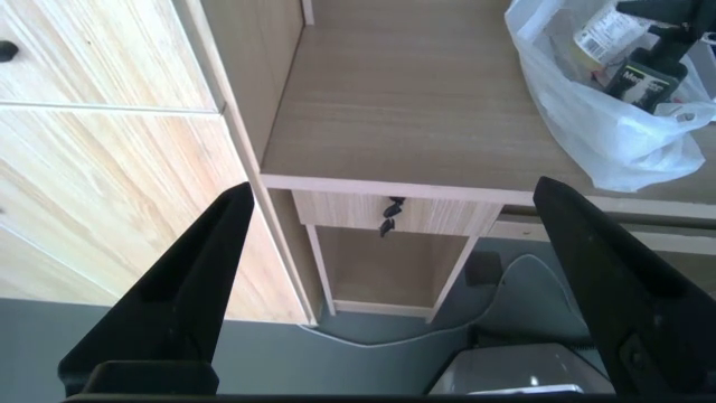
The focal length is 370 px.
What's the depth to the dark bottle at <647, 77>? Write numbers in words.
Forty-three centimetres.

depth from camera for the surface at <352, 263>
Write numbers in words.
One hundred three centimetres.

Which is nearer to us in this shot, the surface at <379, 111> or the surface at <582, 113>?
The surface at <582, 113>.

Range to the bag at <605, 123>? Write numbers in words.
Thirty-nine centimetres.

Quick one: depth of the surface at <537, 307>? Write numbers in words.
One hundred nine centimetres.

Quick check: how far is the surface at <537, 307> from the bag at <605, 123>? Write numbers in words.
Eighty-four centimetres.

